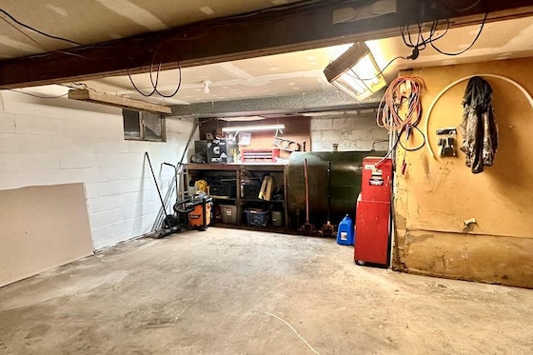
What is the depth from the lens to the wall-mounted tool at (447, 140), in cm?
285.0
